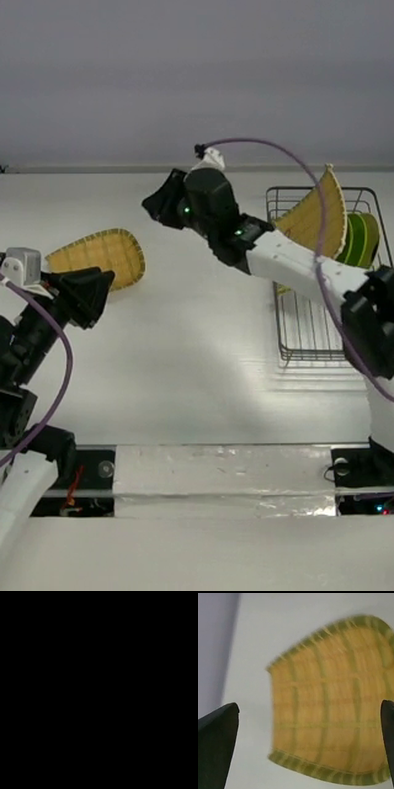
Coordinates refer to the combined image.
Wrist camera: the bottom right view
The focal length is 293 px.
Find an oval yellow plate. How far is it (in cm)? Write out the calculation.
Position in the image: (336, 706)
Endpoints: (337, 621), (341, 784)
Apparent size = sqrt((341 - 337)^2 + (784 - 621)^2) = 163 px
Actual size: about 16.8 cm
Distance = focal length * actual size / apparent size = 293 * 16.8 / 163 = 30.2 cm
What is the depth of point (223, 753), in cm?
12.5
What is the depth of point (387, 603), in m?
0.314
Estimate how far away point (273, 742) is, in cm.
39.0
